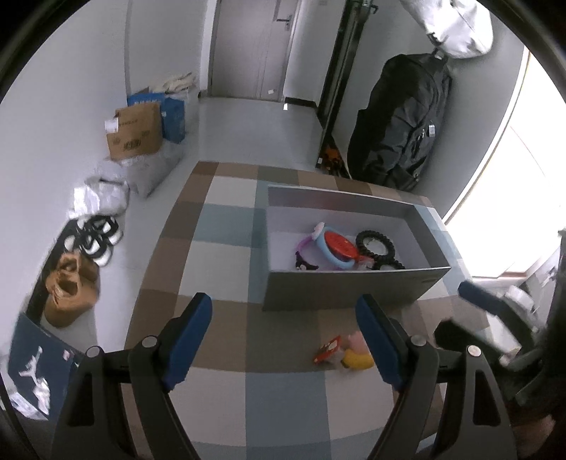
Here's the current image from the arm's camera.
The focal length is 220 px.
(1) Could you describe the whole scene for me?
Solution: A table with a patterned top stands in a room with pale walls, and on it are a grey open box with ring-shaped items inside and a few small colourful objects in front. Behind it, a black backpack rests near the wall on the right, while shoes, bags and boxes sit on the floor to the left. Dark gripper parts reach into the view from the bottom and right.
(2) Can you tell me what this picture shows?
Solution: A grey open box holding a few ring-shaped items sits on a patterned table, with small colourful objects in front of it and black gripper fingers at the edge of the view.
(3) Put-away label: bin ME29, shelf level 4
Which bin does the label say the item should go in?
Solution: Bin ME29
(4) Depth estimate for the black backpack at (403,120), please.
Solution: 15.6 inches.
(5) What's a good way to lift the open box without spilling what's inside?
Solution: Hold opposite sides and keep it level.
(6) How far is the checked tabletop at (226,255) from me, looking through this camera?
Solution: 8.4 inches.
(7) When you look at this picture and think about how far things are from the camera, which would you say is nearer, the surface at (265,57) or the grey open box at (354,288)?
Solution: The grey open box at (354,288).
